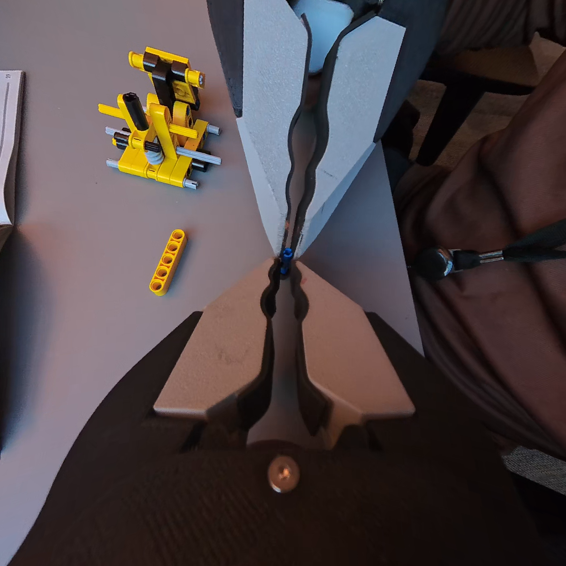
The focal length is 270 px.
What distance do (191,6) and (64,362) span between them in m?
0.295

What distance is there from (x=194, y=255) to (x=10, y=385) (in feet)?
0.349

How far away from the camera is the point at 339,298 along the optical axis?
0.332ft

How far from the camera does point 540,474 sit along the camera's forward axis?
2.656 ft

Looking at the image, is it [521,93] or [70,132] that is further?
[521,93]

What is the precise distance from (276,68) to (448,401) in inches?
5.08

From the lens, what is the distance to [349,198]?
192 mm

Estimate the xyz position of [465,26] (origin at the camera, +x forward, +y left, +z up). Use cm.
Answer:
(26.0, -17.7, 24.7)

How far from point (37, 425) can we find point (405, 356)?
0.164 meters

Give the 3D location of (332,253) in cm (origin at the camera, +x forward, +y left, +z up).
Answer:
(17.6, -3.3, 2.0)

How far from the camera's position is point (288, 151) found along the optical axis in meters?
0.117

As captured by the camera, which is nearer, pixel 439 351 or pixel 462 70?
pixel 439 351

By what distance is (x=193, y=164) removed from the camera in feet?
0.578

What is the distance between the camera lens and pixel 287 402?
14.3 centimetres

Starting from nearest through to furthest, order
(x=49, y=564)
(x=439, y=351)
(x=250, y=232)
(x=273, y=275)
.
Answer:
(x=49, y=564), (x=273, y=275), (x=250, y=232), (x=439, y=351)

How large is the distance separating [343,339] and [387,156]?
368 millimetres

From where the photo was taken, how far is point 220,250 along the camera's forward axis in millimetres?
166

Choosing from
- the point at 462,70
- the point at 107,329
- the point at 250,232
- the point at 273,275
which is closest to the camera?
the point at 273,275

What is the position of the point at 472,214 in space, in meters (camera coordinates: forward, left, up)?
(0.244, -0.174, 0.062)

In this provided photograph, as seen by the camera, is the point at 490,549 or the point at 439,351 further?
the point at 439,351

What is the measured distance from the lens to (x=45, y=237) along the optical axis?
0.155 meters

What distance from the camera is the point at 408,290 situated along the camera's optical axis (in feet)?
0.572

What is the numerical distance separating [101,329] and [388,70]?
0.181m
